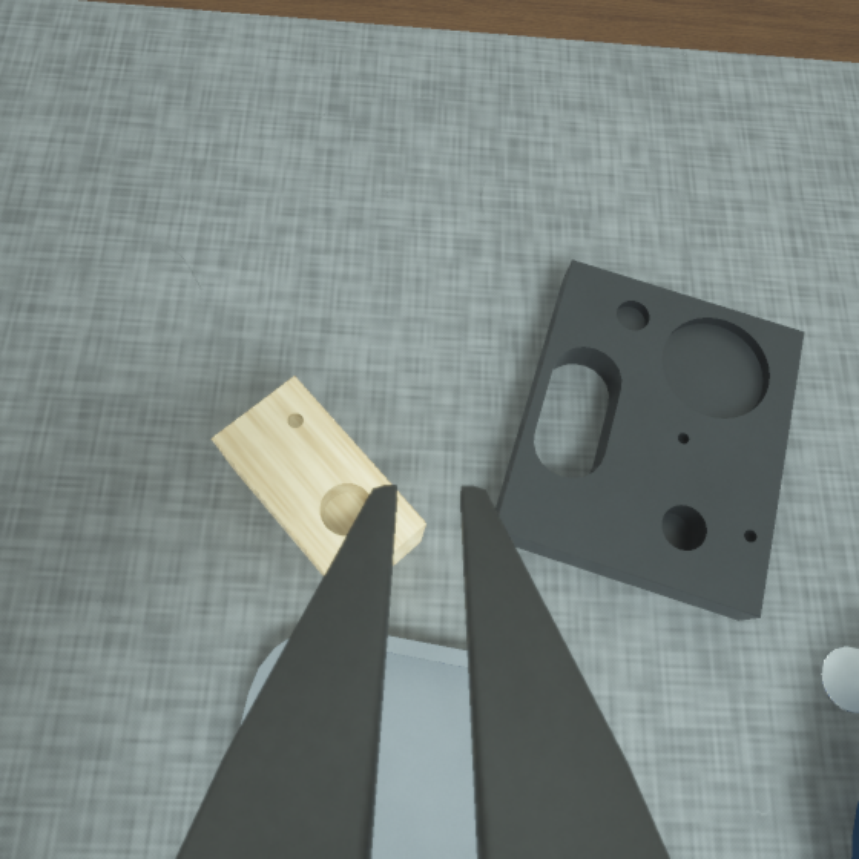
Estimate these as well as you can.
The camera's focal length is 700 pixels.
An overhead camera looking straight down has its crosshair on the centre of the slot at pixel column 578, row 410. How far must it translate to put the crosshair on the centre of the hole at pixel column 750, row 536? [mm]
84 mm
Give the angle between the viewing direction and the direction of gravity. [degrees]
19 deg
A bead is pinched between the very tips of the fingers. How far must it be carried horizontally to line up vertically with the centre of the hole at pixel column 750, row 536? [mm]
137 mm
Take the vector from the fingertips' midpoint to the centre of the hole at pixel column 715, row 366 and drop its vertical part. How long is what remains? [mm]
159 mm
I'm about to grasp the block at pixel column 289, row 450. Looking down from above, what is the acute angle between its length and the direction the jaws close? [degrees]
47 deg
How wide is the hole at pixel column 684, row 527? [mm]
18 mm
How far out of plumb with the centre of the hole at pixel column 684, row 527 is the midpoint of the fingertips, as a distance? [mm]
111 mm
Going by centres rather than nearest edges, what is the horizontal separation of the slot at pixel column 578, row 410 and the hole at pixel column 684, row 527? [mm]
62 mm
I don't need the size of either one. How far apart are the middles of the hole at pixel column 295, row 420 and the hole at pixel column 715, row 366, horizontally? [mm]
178 mm
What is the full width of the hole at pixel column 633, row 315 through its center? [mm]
15 mm
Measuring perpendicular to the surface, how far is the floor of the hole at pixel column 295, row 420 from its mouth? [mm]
4 mm
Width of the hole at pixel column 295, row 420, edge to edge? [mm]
6 mm
